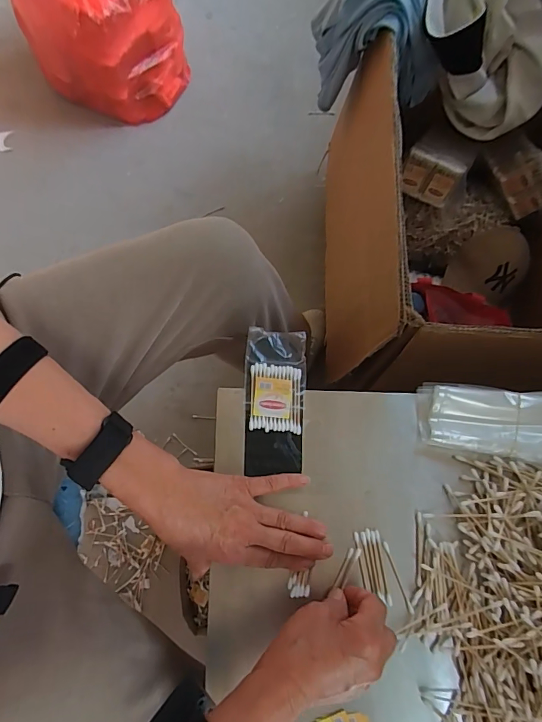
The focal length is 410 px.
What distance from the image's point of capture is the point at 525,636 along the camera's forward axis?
36.8 cm

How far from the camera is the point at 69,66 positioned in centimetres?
101.1

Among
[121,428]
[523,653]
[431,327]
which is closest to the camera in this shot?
[121,428]

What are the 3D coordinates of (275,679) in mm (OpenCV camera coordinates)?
(3, 234, 279)

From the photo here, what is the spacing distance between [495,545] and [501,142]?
827 mm

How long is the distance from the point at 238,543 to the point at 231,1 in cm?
146.2

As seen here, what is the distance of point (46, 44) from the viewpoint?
1.00 metres

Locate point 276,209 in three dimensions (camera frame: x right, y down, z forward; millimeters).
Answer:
(8, -379, 1119)

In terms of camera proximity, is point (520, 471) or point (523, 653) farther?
point (520, 471)

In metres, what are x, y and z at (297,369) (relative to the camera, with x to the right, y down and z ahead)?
(0.027, 0.012, 0.461)

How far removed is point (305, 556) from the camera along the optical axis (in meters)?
0.39

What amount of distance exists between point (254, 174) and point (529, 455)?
38.86 inches

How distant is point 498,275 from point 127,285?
2.572ft

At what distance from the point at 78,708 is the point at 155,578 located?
1.630 feet

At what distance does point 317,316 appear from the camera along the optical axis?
93.5 centimetres

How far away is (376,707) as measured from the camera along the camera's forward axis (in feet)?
1.20

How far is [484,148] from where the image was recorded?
0.92 meters

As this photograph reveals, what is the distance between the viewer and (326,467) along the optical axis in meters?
0.43

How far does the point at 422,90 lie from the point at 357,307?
0.41m

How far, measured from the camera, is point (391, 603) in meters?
0.39

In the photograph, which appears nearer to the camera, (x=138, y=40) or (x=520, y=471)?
(x=520, y=471)

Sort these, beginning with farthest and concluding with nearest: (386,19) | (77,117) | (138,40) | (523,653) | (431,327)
(77,117) → (138,40) → (386,19) → (431,327) → (523,653)
